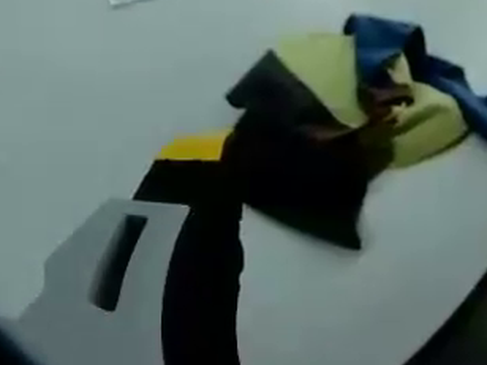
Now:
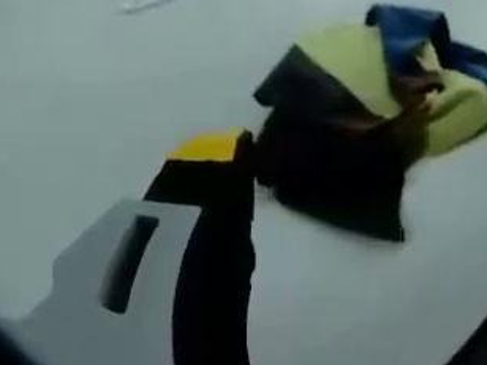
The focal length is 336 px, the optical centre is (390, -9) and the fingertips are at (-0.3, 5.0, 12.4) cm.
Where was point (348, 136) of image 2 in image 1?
[314, 144]
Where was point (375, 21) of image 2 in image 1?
[352, 30]
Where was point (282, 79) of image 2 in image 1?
[254, 83]
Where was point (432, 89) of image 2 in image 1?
[400, 102]
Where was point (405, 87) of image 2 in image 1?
[373, 99]
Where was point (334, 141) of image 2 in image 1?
[301, 148]
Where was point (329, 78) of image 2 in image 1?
[300, 85]
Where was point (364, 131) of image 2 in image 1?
[329, 140]
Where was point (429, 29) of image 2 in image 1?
[403, 41]
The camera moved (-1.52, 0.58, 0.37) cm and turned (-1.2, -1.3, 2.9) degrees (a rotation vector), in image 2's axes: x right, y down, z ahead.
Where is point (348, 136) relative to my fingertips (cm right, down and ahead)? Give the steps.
Match in image 1: (314, 144)
Lens distortion: too large to triangulate
Estimated depth ≈ 23.0 cm
Right of the camera ≈ -3.1 cm
Down from the camera ≈ 10.7 cm
From the fingertips = (right, down, depth) - fingertips = (-3.1, 10.7, 23.0) - (-0.3, 5.0, 12.4) = (-2.8, 5.7, 10.6) cm
Between the fingers? no
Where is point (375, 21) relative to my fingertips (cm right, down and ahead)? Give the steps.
Match in image 1: (352, 30)
Lens distortion: small
Corrected for the turn = (352, 30) rotated by (1.2, 1.3, -2.9) degrees = (362, 24)
Disparity in x = 362 - 375 = -13 px
Pixels from centre = 362 - 390 = -28 px
Depth = (focal length * move right - pixels from centre * move ahead) / disparity = (336 * (-1.52) - (-28) * 0.37) / (-13) = (-510.72 - (-10.36)) / (-13) = -500.36 / (-13) = 38.5 cm
Right of the camera = (x - centre x) * depth / focal length = (375 - 390) * 38.5 / 336 = -1.7 cm
Down from the camera = (y - centre y) * depth / focal length = (21 - (-9)) * 38.5 / 336 = 3.4 cm
From the fingertips = (right, down, depth) - fingertips = (-1.7, 3.4, 38.5) - (-0.3, 5.0, 12.4) = (-1.4, -1.6, 26.1) cm
Between the fingers? no
